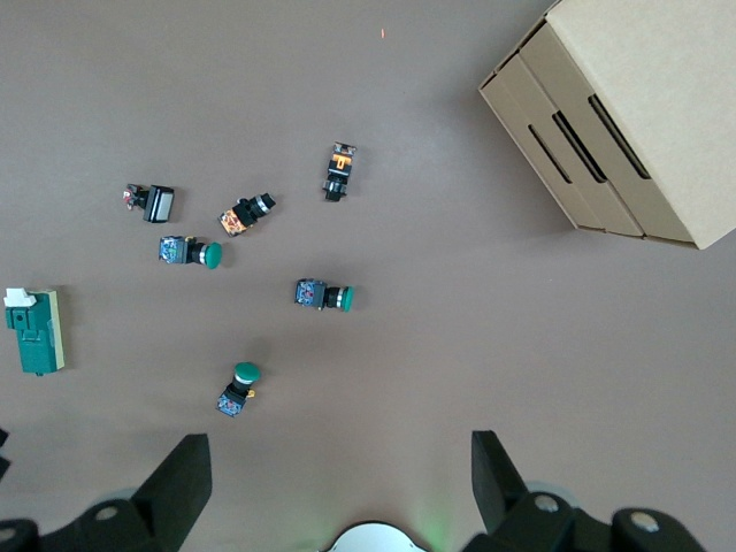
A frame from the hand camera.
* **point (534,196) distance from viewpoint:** 24.6 inches
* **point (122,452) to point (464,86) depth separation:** 4.3 inches
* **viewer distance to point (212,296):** 25.9 inches
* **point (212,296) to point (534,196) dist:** 19.2 inches
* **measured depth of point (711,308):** 25.6 inches
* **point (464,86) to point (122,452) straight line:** 30.0 inches
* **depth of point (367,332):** 26.2 inches
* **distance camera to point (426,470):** 27.8 inches
